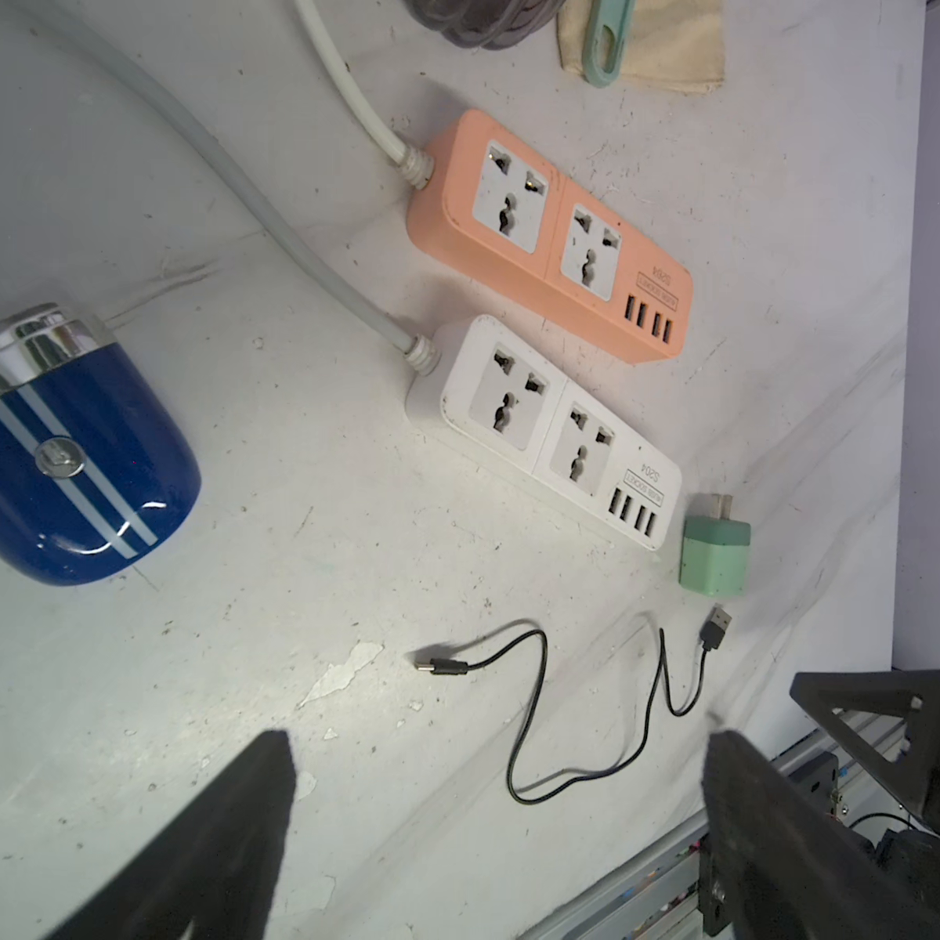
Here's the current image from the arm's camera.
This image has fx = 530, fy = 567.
- With respect to the gripper, is the electric shaver at (x=43, y=464) located on the left or on the right?
- left
- What's the approach-axis offset to the electric shaver at (x=43, y=464) from the fingertips in cm?
- 6.5 cm
